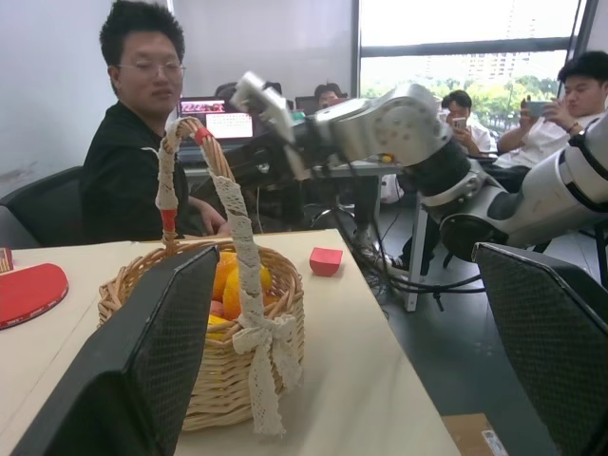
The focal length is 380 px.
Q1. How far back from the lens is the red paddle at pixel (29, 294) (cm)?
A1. 58.8 centimeters.

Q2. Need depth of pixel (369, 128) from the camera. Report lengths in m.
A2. 0.344 meters.

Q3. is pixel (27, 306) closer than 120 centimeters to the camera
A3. Yep.

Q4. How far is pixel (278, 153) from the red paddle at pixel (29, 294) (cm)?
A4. 51.2 centimeters.

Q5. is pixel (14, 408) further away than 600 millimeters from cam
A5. Nope.

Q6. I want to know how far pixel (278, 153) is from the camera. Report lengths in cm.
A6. 34.2 centimeters.

